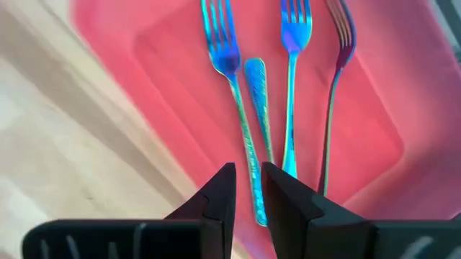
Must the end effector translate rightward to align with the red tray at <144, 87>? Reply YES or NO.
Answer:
NO.
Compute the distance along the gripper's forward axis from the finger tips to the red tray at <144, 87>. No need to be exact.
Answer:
Around 0.10 metres.
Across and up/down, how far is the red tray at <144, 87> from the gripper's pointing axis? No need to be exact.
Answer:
Left by 0.08 metres, then up by 0.02 metres.
